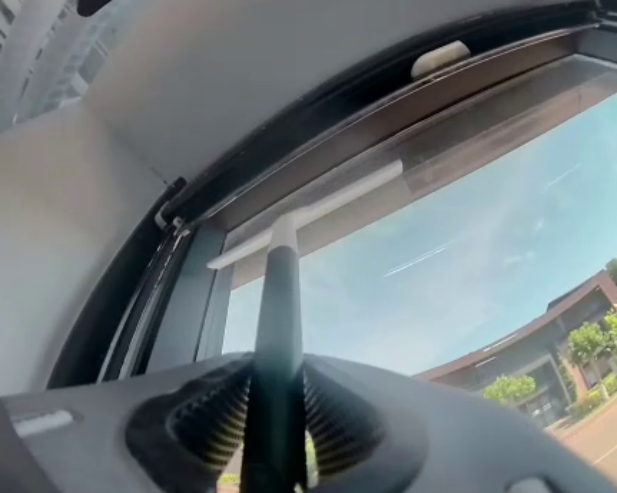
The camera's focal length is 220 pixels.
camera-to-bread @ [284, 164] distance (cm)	Not in the image
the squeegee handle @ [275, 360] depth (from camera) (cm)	10.0
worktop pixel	No worktop in this image
